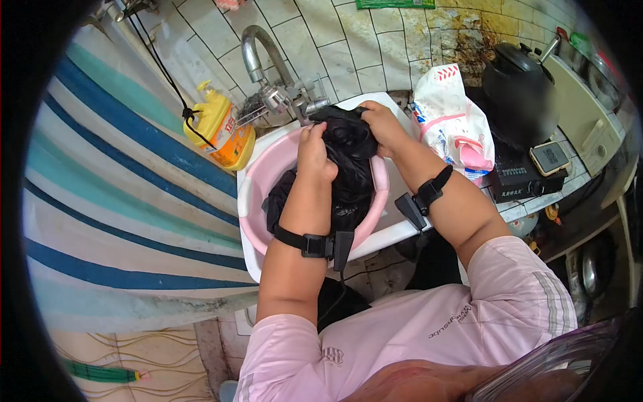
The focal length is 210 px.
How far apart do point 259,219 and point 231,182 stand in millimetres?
147

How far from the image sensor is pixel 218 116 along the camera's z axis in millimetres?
395

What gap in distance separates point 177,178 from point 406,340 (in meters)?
0.54

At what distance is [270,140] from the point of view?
548 millimetres

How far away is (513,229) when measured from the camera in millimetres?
592

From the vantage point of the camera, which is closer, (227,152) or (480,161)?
(480,161)

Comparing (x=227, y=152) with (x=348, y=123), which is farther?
(x=227, y=152)

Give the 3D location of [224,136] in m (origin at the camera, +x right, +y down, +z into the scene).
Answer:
(-0.276, -0.179, 0.429)

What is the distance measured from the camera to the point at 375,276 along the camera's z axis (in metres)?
1.15

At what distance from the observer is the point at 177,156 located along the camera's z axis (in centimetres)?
33.5

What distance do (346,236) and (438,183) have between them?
6.91 inches

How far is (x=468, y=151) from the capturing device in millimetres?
315

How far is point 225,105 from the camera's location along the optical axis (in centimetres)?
40.9

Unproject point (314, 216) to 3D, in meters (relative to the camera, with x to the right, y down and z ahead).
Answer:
(-0.036, 0.010, 0.326)

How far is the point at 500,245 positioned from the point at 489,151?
220 millimetres

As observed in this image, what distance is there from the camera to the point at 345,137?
1.236 ft

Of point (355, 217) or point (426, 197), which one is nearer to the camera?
point (426, 197)

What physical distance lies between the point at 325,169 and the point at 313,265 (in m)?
0.16

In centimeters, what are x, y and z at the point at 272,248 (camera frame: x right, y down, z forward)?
(-10.5, 6.3, 31.8)

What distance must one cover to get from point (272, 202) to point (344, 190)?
195 mm

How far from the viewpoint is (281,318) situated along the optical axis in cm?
26.3
